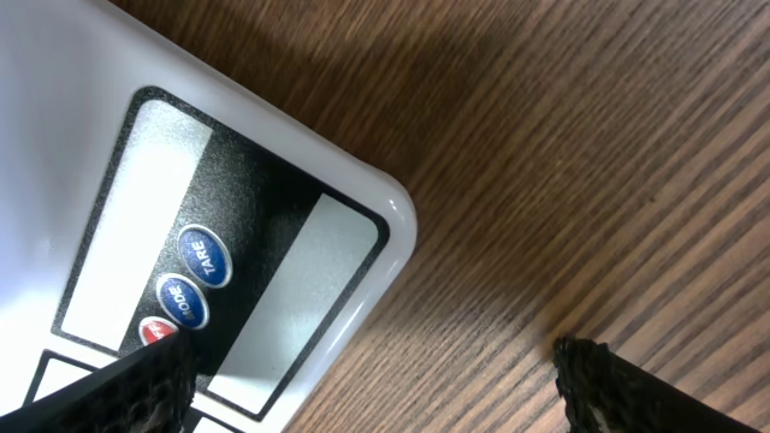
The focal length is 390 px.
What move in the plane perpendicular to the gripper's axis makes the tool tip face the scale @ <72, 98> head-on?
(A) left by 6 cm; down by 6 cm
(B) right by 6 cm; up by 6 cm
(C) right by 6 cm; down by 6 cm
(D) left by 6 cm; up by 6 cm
(D)
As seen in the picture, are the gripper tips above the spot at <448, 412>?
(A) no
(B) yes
(B)
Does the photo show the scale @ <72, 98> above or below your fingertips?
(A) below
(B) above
(B)
